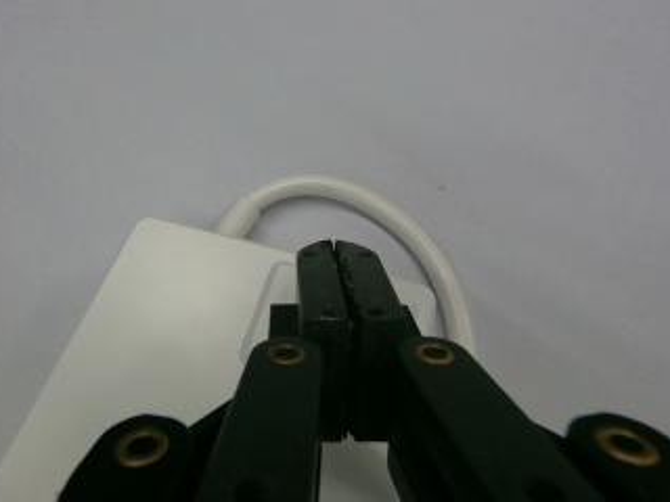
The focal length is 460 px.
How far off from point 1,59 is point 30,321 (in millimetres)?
138

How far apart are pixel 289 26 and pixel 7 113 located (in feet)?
0.425

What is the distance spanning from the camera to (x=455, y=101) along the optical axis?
7.49 inches

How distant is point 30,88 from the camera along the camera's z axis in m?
0.184

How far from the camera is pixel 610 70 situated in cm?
20.4

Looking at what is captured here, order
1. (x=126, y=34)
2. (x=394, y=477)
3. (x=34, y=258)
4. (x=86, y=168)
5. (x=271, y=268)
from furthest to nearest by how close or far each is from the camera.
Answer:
(x=126, y=34), (x=86, y=168), (x=34, y=258), (x=271, y=268), (x=394, y=477)

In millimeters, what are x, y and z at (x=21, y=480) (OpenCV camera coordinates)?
(-66, 49, 91)

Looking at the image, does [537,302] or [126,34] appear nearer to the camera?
[537,302]

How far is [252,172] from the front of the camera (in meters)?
0.166

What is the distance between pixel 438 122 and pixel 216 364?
5.11 inches

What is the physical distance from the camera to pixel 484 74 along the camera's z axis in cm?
19.9

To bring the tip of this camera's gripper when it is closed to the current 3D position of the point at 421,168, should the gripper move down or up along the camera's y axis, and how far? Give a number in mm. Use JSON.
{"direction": "up", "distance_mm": 37}

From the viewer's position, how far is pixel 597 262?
154mm

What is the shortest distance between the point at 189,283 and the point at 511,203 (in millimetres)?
114

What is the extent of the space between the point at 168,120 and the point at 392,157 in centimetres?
9.0

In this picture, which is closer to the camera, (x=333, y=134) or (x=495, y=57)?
(x=333, y=134)

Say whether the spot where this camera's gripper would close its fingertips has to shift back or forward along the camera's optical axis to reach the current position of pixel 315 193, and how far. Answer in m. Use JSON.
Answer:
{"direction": "forward", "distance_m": 0.042}

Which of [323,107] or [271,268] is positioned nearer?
[271,268]

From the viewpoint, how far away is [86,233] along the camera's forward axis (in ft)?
0.490

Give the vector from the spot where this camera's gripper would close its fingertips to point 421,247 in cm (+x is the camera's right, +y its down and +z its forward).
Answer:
(2.8, -0.7, 3.4)

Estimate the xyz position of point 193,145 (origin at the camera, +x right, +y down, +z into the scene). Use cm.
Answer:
(-5.5, -4.1, 17.2)

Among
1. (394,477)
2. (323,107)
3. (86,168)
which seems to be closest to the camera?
(394,477)

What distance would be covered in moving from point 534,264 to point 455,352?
0.305 feet

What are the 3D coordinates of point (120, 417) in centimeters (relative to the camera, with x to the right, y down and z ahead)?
(-4.8, 3.7, 9.8)

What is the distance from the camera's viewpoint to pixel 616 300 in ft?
0.485

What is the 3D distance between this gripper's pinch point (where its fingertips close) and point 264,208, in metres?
0.055

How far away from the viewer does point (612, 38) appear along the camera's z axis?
8.48 inches
